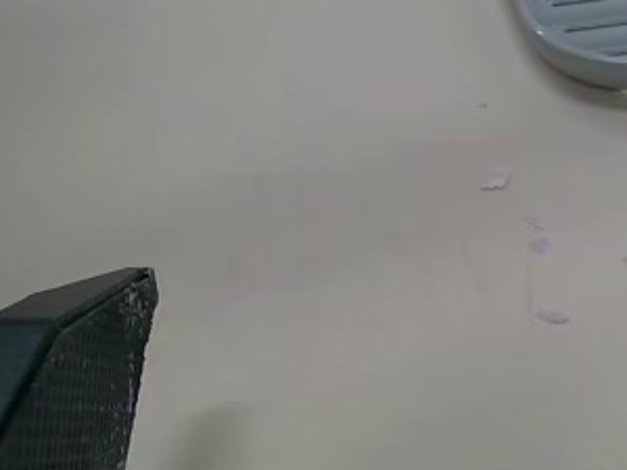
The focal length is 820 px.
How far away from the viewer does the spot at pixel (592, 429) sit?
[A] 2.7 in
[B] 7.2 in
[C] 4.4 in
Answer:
[C]
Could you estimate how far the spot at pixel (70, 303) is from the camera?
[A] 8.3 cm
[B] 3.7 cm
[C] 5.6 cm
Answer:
[A]
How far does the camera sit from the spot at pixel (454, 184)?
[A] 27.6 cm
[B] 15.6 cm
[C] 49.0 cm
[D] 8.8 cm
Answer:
[B]
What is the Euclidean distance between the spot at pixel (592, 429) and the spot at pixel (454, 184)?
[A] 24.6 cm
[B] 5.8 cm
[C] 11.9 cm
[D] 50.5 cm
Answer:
[B]
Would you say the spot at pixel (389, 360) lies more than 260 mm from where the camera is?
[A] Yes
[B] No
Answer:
[B]
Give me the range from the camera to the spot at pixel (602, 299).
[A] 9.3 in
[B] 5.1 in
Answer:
[B]
